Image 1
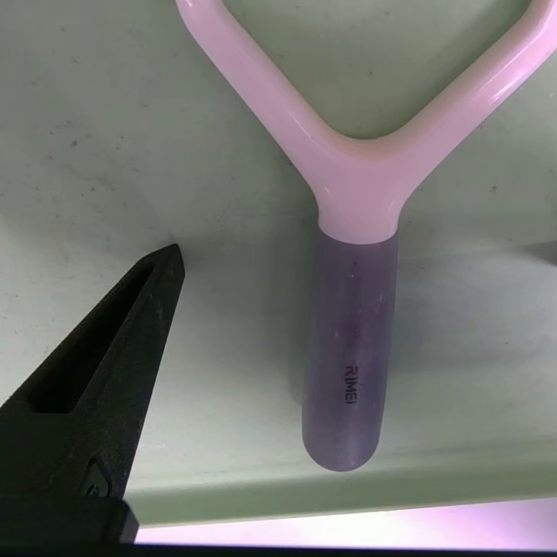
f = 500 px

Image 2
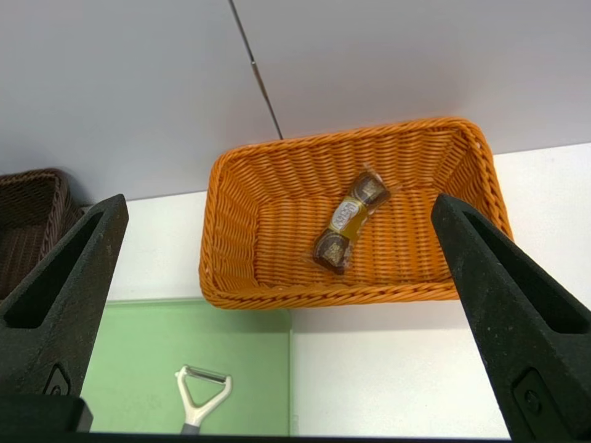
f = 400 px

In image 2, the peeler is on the left.
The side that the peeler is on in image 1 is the right.
